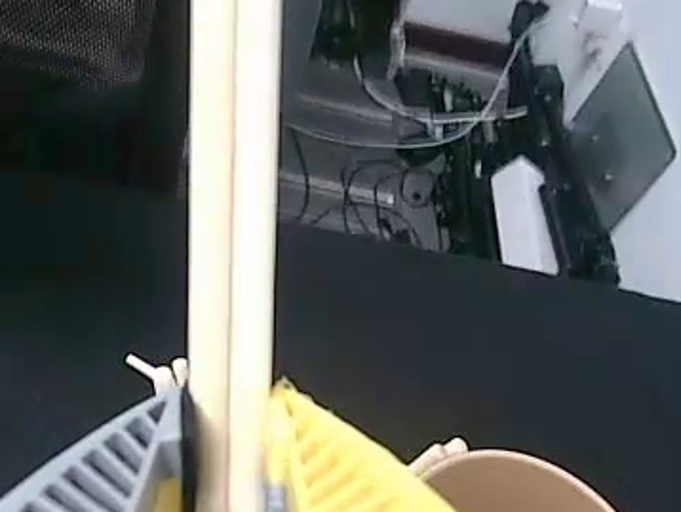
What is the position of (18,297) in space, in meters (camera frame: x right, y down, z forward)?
(-0.177, 0.023, 0.460)

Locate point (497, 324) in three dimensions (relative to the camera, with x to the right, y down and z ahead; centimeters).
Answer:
(9.7, 4.3, 55.4)

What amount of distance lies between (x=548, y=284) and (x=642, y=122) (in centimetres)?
104.5

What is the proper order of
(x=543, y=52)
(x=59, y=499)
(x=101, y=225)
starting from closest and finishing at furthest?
(x=59, y=499), (x=101, y=225), (x=543, y=52)

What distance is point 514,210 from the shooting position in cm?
167.3

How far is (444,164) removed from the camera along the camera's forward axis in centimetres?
192.1

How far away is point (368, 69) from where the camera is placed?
2.07 metres

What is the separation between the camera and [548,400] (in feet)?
1.73

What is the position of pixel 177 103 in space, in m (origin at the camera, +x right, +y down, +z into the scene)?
(-0.107, -0.101, 0.563)

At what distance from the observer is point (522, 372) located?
0.54 meters

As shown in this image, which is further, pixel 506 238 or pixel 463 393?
pixel 506 238

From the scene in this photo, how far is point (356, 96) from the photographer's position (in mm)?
2014

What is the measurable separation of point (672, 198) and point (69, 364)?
3.891 ft

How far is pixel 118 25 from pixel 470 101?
1.64m

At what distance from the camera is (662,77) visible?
1.49 meters

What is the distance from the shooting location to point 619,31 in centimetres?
166.0

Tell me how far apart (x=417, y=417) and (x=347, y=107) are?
60.94 inches

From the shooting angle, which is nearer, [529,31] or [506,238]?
[506,238]

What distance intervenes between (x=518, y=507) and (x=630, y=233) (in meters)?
1.32

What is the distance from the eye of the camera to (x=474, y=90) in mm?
2092

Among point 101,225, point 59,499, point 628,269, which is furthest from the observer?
point 628,269

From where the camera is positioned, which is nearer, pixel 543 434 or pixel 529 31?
pixel 543 434

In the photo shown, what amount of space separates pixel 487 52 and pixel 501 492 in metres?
1.91
